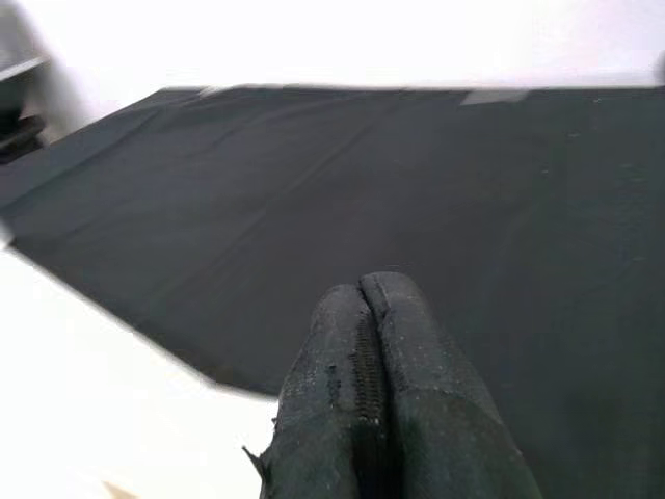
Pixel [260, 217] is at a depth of 18 inches.
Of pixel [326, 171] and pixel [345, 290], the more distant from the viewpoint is pixel [326, 171].
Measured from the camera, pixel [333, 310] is 3 inches away.
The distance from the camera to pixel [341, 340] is 3 inches.
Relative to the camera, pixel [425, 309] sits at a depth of 3 inches.
